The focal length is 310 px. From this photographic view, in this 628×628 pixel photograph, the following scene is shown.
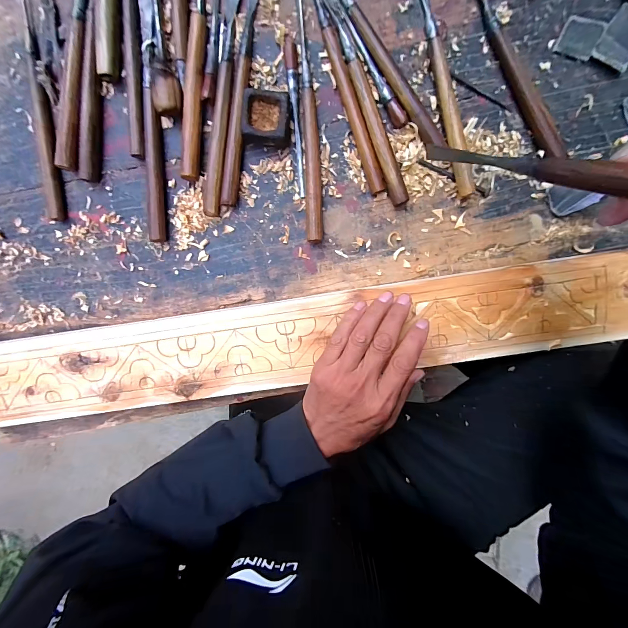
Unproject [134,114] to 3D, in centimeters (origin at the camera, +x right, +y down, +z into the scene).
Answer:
(-19.2, -21.4, 32.2)

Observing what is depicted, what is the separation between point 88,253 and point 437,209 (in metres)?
0.409

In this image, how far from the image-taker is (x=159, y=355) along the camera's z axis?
0.346 m

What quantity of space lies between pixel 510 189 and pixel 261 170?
0.282 meters

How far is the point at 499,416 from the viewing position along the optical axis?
377 mm

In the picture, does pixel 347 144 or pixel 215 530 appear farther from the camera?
pixel 347 144

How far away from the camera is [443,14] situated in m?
0.327

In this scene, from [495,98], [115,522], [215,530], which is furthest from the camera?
[495,98]

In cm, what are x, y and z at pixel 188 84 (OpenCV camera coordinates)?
(-13.1, -24.0, 31.5)

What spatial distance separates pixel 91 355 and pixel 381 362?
0.319 metres

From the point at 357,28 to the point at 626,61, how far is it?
283 mm

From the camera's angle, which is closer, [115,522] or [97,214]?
[115,522]

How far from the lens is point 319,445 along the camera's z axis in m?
0.319

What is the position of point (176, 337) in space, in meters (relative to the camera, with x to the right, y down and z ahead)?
(-0.154, 0.026, 0.341)

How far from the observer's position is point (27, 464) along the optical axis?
0.892 m

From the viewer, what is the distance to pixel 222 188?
0.335 metres

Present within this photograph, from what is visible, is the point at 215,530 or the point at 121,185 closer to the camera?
the point at 215,530

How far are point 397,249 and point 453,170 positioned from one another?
0.334ft

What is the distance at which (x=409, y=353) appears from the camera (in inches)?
11.10

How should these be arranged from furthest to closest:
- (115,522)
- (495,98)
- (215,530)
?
(495,98) > (215,530) > (115,522)

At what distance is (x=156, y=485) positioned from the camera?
0.314 meters

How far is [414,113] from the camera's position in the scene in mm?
325

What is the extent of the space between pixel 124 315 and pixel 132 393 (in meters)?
0.094
